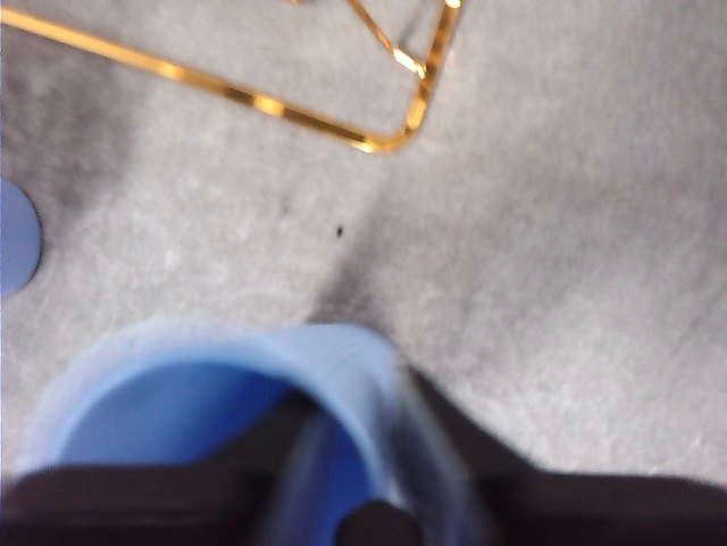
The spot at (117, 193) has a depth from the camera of 22.2 centimeters.
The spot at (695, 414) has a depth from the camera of 18.6 centimeters.
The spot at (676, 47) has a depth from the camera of 17.6 centimeters.
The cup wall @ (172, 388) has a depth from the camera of 13.6 centimeters.
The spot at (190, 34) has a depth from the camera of 20.8 centimeters.
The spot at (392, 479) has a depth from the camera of 10.1 centimeters.
